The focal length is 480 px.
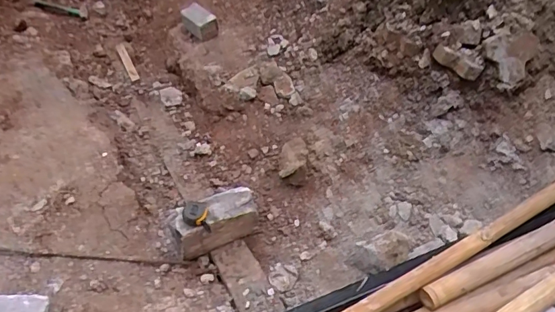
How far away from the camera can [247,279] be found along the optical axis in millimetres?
1635

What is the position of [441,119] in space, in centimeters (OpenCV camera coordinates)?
(68.7, -15.4, 199.7)

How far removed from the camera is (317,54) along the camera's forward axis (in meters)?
2.341

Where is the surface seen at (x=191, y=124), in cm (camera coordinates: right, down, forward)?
(-41.6, -15.4, 229.2)

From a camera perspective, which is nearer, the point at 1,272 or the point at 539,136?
the point at 1,272

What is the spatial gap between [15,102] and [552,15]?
2.426 meters

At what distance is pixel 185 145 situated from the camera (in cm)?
213.3

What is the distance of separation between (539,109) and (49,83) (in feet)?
7.503

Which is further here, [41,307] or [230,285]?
[230,285]

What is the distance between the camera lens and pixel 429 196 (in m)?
1.852

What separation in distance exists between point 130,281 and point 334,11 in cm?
167.7

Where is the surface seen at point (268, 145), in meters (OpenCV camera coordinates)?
(-0.038, -0.044, 2.010)

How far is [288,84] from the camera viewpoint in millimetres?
2221

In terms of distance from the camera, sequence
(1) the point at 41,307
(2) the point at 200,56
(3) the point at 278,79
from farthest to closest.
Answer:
1. (2) the point at 200,56
2. (3) the point at 278,79
3. (1) the point at 41,307

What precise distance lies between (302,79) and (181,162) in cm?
68.6

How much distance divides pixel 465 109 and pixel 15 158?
1.829 m

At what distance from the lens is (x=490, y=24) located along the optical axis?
6.344 feet

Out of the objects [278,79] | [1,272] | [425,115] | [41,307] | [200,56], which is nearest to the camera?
[41,307]

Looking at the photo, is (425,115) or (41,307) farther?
(425,115)

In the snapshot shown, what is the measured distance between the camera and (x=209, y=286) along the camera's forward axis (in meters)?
1.626

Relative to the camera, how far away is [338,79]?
2.199m

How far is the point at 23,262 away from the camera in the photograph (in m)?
1.604

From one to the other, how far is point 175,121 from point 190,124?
0.084m
